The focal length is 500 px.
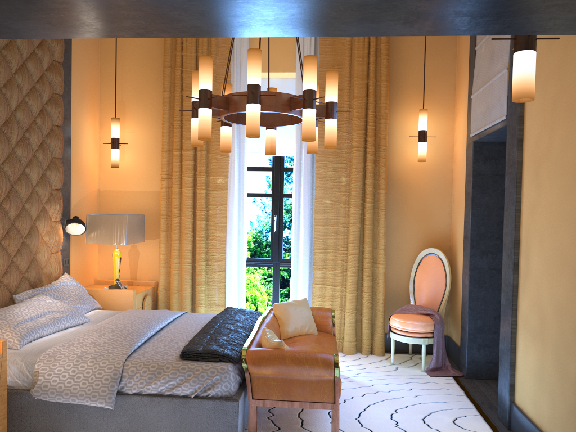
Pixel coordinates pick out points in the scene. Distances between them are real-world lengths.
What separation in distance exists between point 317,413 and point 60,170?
124 inches

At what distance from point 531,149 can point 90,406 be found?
10.7ft

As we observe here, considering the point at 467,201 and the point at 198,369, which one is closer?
the point at 198,369

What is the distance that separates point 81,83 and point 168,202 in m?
1.51

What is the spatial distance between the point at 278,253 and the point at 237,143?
1.32m

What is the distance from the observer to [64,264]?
15.8ft

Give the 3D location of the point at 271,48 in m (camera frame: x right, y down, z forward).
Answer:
(-0.17, -1.93, 5.42)

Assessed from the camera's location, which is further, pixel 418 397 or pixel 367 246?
pixel 367 246

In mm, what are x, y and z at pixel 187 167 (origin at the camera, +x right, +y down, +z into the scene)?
(-1067, -622, 5299)

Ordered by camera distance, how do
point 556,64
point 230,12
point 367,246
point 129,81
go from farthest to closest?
point 129,81
point 367,246
point 556,64
point 230,12

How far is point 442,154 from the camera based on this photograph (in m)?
5.31

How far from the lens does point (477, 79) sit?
14.3 feet

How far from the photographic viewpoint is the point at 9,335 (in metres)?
3.36

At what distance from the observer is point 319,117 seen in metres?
3.51

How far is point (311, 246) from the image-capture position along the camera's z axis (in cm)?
538

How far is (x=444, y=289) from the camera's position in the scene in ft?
16.5

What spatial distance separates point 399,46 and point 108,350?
13.6ft

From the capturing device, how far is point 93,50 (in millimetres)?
5419

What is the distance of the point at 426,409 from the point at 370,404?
42cm

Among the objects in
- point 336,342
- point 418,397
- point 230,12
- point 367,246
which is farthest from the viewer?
point 367,246

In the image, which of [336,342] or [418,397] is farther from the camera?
[336,342]

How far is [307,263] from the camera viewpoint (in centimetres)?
529

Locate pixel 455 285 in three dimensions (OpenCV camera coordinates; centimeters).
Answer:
(172, 61, 512)
